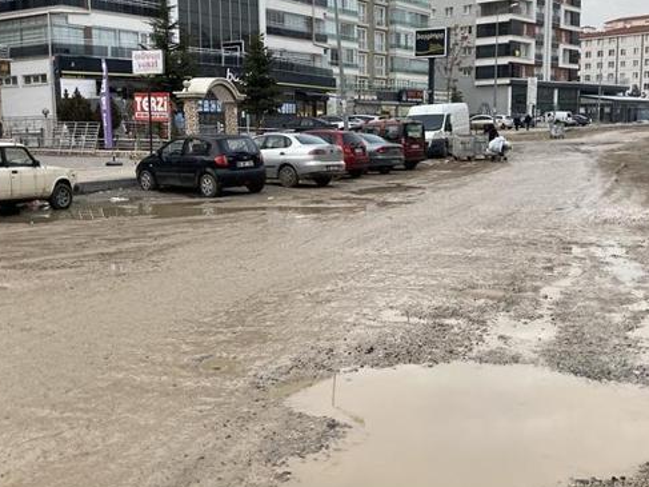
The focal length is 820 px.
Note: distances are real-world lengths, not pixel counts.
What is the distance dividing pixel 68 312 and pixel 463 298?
388 cm

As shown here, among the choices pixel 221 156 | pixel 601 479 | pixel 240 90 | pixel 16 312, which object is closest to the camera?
pixel 601 479

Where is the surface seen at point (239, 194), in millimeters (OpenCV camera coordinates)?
(-2173, -1256, 20859)

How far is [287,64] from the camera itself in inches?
2805

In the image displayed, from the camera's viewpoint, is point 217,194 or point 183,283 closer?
point 183,283

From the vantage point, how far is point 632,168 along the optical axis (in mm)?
27640

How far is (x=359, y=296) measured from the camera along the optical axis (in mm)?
8391

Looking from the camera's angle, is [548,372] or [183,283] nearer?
[548,372]

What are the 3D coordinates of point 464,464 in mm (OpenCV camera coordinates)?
(761, 1203, 4427)

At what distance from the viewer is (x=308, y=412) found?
515 cm

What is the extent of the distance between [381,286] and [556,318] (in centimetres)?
210

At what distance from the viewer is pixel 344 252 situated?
11255 millimetres

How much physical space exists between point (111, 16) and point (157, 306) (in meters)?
53.6

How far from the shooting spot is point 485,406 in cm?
529

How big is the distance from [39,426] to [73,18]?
179 ft

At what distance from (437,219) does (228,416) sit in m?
10.3

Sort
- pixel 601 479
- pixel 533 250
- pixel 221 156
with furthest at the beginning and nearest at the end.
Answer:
pixel 221 156, pixel 533 250, pixel 601 479

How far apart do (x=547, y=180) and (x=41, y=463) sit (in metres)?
20.5

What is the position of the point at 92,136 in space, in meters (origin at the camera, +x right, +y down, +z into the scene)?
(-11.46, -5.27, 40.55)

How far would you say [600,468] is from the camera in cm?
434

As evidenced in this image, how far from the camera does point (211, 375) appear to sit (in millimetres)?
5871

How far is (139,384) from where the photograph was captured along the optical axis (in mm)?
5671

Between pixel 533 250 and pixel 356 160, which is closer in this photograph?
pixel 533 250
